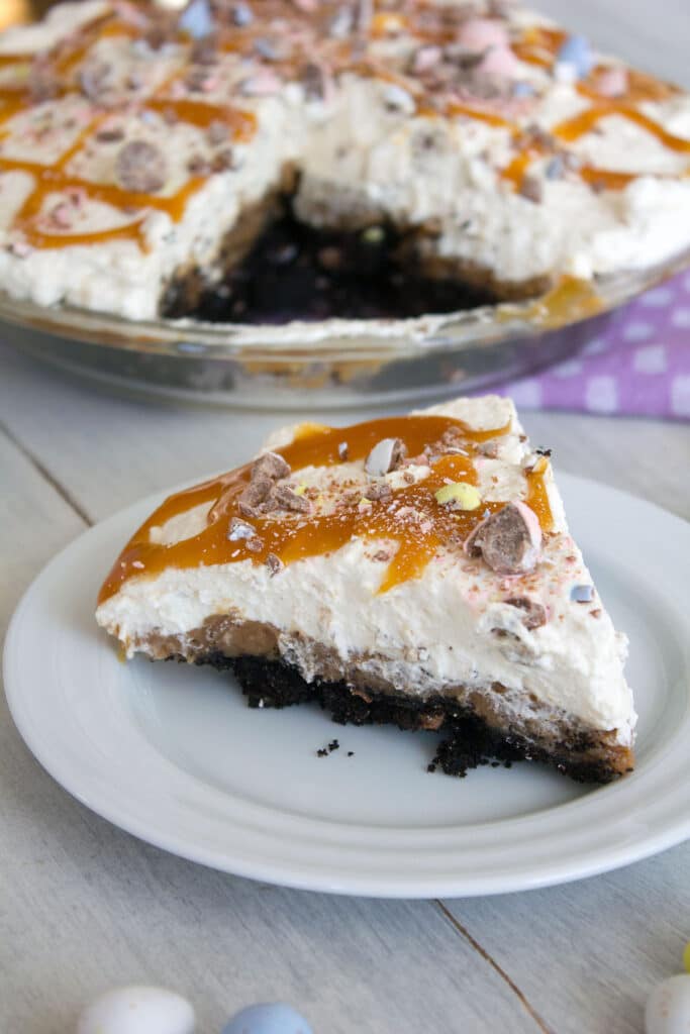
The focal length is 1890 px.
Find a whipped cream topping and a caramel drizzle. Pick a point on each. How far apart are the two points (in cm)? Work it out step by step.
Whipped cream topping: pixel (411, 611), depth ≈ 40.0 cm
Caramel drizzle: pixel (340, 524), depth ≈ 41.2 cm
Offset in the image plane ≈ 2.4 cm
Depth offset = 41.2 − 40.0 = 1.2 cm
Distance = √(offset in the image plane² + depth offset²) = √(2.4² + 1.2²) = 2.7 cm
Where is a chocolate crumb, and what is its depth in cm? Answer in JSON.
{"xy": [507, 540], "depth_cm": 39.5}
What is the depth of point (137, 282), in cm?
54.3
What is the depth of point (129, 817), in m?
0.37
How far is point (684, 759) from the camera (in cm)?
38.7
